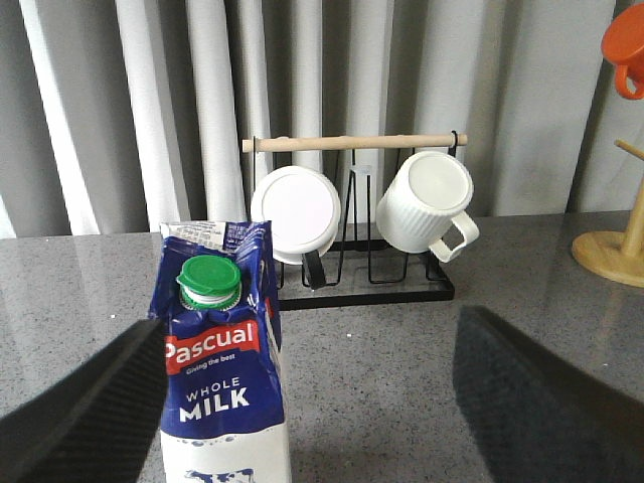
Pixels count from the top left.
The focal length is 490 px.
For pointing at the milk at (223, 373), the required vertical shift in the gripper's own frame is down.
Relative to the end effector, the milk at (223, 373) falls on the left.
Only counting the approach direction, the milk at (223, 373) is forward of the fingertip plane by 0.118 m.
